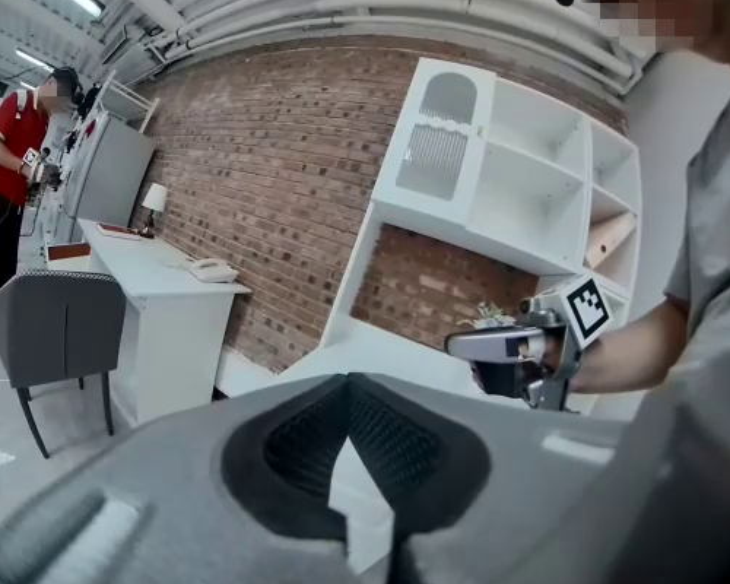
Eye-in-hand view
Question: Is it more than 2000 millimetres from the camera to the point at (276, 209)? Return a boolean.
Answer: False

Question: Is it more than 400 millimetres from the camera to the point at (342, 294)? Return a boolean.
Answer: True

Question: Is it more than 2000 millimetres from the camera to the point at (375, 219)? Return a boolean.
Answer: False

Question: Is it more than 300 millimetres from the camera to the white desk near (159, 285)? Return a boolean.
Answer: True

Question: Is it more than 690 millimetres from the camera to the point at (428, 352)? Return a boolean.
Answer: True

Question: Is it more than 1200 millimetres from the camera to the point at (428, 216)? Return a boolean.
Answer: False

